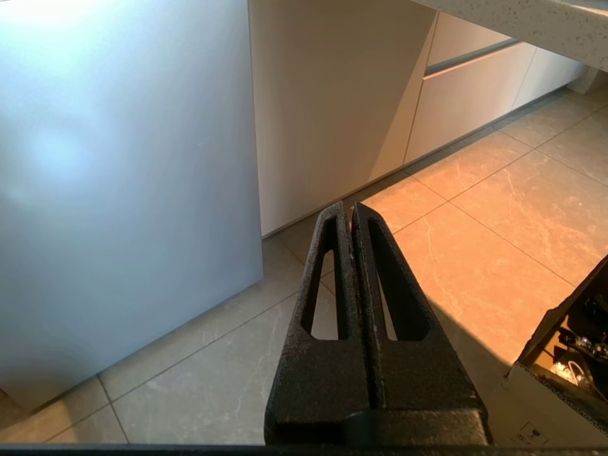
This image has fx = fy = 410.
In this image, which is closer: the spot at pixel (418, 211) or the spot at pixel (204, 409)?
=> The spot at pixel (204, 409).
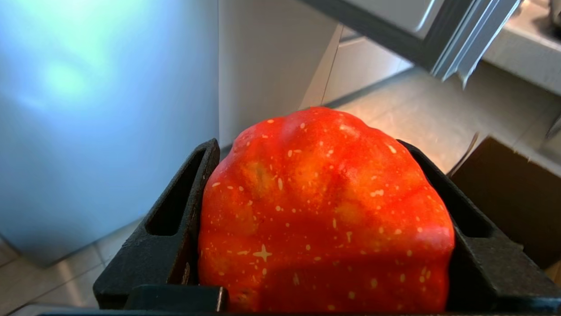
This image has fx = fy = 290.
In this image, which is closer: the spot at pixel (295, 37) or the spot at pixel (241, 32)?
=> The spot at pixel (241, 32).
